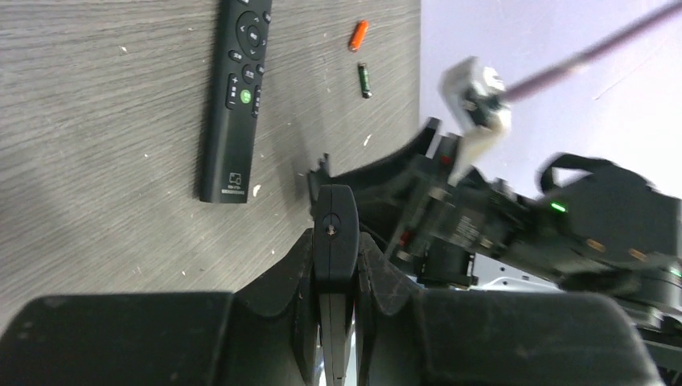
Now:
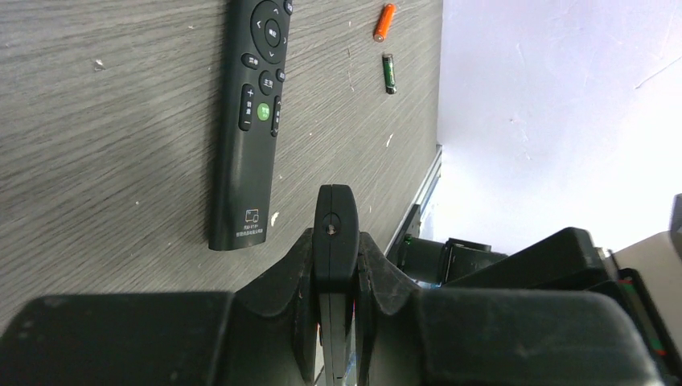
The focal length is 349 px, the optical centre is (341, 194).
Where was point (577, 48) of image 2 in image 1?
[541, 63]
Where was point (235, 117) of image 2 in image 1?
[222, 97]
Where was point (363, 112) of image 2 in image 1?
[340, 111]
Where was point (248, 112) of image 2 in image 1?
[233, 94]
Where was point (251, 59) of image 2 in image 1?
[236, 54]
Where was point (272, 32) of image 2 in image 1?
[253, 35]
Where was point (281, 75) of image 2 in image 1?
[261, 69]
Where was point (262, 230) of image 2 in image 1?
[244, 192]
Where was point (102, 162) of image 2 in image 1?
[122, 120]
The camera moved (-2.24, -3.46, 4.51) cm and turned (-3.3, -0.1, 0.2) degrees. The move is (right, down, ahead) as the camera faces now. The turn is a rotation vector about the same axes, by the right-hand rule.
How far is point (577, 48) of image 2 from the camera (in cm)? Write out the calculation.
Same point in image 1: (541, 63)
Lens distortion: small
Corrected for the turn = (541, 63) rotated by (3.3, 0.1, -0.2) degrees = (546, 39)
Disparity in x = 546 − 577 = -31 px
Pixels from centre = 546 − 341 = 205 px
Depth = (focal length × move right − pixels from centre × move ahead) / disparity = (349 × (-2.24) − 205 × 4.51) / (-31) = (-781.76 − 924.55) / (-31) = -1706.31 / (-31) = 55.0 cm
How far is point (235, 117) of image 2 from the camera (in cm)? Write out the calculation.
Same point in image 1: (222, 97)
Lens distortion: small
Corrected for the turn = (222, 97) rotated by (3.3, 0.1, -0.2) degrees = (220, 75)
Disparity in y = 75 − 117 = -42 px
Pixels from centre = 75 − 194 = -119 px
Depth = (focal length × move down − pixels from centre × move ahead) / disparity = (349 × (-3.46) − (-119) × 4.51) / (-42) = (-1207.54 − (-536.69)) / (-42) = -670.85 / (-42) = 16.0 cm
